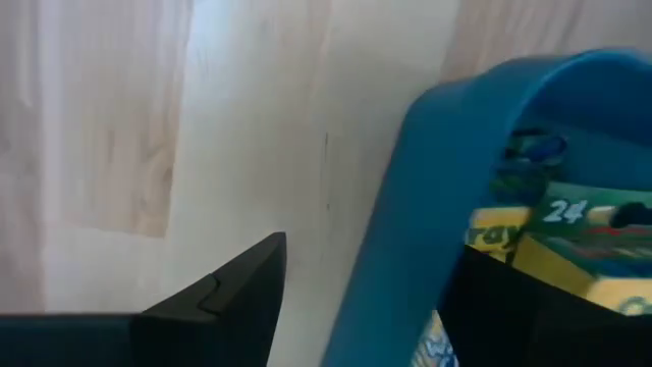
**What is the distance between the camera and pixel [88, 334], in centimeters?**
3.4cm

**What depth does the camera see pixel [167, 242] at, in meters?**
0.132m

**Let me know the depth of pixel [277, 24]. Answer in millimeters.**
110mm

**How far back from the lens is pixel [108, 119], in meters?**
0.114m

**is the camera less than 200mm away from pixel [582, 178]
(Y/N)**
Y

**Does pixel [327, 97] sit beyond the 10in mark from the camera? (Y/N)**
N

